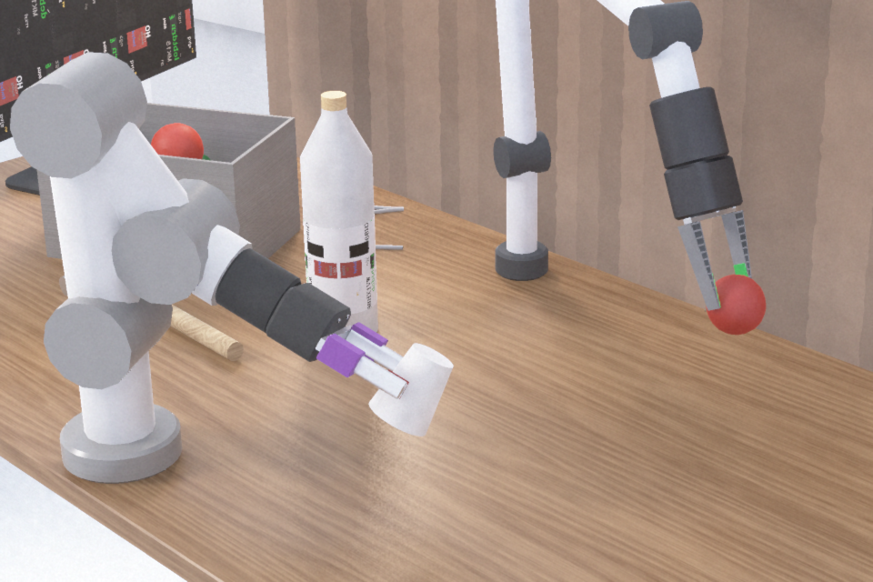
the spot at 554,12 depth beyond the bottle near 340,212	48 centimetres
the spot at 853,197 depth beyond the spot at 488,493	44 centimetres
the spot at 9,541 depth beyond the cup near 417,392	159 centimetres
